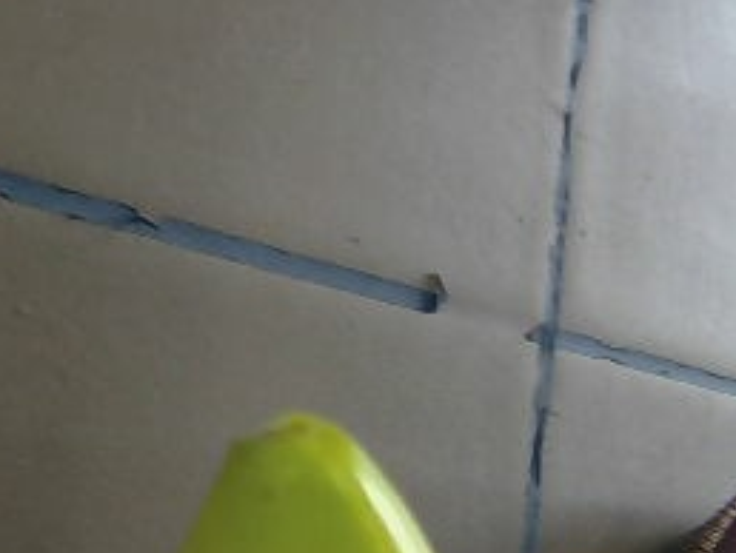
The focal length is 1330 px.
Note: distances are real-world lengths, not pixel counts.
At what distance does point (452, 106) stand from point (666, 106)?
14.1 centimetres

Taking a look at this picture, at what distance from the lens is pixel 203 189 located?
0.478 meters

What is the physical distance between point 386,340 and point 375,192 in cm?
5.9

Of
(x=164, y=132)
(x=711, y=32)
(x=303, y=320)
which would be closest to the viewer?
(x=164, y=132)

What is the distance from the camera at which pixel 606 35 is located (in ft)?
2.051

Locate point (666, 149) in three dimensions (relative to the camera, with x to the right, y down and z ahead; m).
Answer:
(0.140, -0.060, 0.653)

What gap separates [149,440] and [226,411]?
34 millimetres

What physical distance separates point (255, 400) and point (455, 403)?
10.3 cm

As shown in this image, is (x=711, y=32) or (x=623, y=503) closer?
(x=623, y=503)

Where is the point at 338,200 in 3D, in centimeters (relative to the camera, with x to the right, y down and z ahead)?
(-1.2, -2.9, 51.9)

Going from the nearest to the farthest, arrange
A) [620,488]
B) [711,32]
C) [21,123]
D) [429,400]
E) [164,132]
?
[21,123]
[164,132]
[429,400]
[620,488]
[711,32]

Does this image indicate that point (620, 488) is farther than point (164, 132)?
Yes

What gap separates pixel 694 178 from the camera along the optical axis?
667 mm

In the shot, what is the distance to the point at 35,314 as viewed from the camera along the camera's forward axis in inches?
17.03

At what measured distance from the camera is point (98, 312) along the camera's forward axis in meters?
0.448

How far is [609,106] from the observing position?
62.6cm

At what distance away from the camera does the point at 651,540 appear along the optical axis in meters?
0.642

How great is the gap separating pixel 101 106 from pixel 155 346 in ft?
0.283

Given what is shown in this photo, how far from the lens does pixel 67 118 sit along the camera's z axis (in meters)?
0.441

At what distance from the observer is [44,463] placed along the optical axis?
0.434m

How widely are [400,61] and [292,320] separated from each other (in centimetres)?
11.8

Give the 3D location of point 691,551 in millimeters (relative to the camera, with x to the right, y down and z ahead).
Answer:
(147, 126, 632)

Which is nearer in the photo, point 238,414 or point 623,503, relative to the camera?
point 238,414
